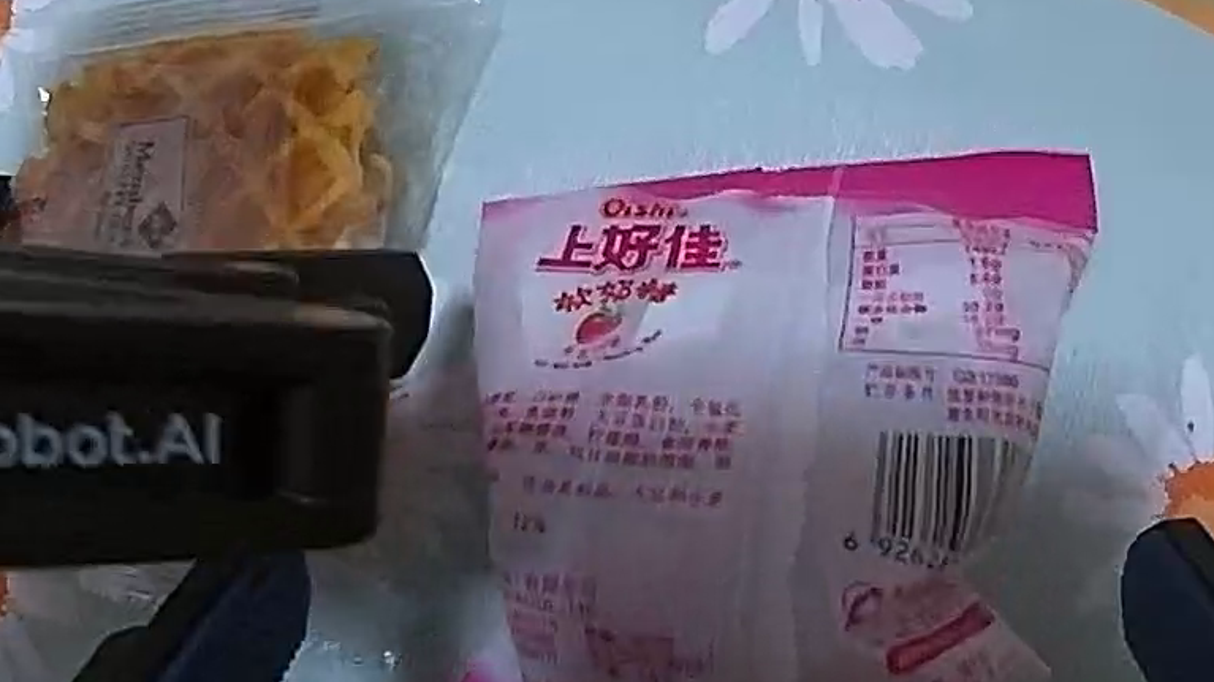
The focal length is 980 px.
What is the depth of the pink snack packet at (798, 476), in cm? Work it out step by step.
Actual size ≈ 6.8 cm
Endpoints: (488, 497), (1030, 462)
Size in pixels = √((1030 - 488)² + (497 - 462)²) = 543 px
Depth = focal length · actual size / size in pixels = 980 · 6.8 / 543 = 12.3 cm
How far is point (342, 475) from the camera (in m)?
0.080
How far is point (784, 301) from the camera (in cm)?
13.0
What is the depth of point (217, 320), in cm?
7.3
